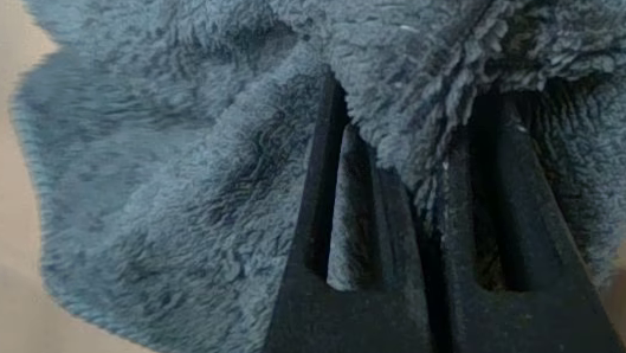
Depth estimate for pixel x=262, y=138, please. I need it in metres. 0.139
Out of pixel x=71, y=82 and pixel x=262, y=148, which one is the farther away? pixel x=71, y=82
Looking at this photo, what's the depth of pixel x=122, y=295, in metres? 0.149
